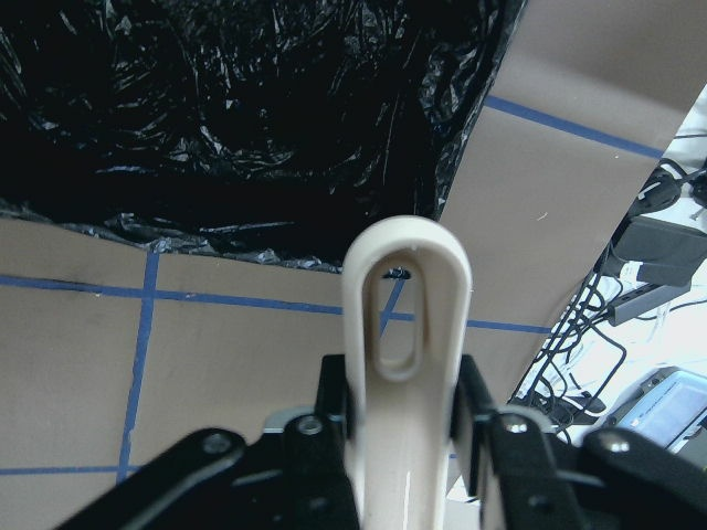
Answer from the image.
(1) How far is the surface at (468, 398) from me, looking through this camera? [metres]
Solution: About 0.129 m
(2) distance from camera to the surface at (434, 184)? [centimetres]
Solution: About 42.8 cm
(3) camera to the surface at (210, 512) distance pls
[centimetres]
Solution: About 9.7 cm
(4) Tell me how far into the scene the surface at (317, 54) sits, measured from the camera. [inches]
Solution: About 14.4 in
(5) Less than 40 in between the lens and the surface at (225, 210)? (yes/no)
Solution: Yes
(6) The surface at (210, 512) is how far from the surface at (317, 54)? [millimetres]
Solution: About 333 mm
